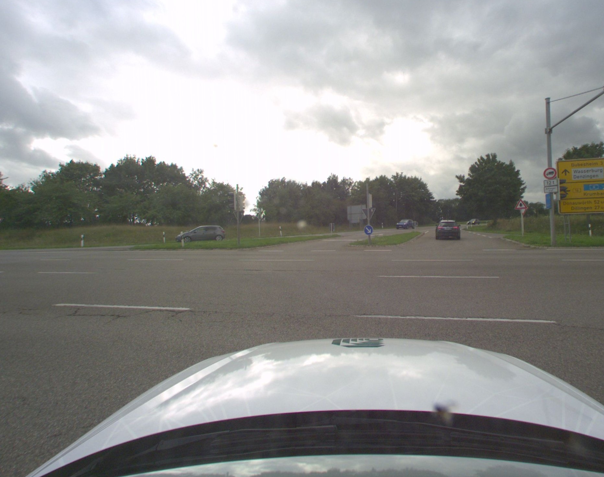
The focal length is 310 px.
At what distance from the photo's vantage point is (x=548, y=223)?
30.4 metres

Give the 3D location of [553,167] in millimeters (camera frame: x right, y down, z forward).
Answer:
(12698, -3491, 13830)

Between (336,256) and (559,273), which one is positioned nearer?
(559,273)

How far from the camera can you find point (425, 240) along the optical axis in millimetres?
20766

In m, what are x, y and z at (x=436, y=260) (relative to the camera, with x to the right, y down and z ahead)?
(4.96, 0.80, 10.91)

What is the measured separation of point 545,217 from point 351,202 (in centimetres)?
3083

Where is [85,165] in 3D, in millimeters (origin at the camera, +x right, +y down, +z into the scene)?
(-33815, -11763, 56190)

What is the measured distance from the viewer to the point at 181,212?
4576cm

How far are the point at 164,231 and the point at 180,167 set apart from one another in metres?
28.9

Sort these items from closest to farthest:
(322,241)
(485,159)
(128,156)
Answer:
1. (322,241)
2. (485,159)
3. (128,156)

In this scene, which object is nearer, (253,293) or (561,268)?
(253,293)

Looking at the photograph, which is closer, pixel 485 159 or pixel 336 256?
pixel 336 256

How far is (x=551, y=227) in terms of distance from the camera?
29.6 meters

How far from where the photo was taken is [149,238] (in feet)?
120

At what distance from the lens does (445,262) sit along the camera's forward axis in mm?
10051

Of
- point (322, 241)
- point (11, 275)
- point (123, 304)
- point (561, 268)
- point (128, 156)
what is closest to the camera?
point (123, 304)

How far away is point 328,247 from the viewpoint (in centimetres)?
1847

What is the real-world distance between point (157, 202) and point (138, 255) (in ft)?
96.1

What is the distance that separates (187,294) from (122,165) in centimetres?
5849

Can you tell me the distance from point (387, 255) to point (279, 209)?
4391 cm

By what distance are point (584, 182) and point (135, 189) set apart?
63661 mm

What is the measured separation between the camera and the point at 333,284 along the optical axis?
7629 millimetres

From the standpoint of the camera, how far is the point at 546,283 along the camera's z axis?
627cm
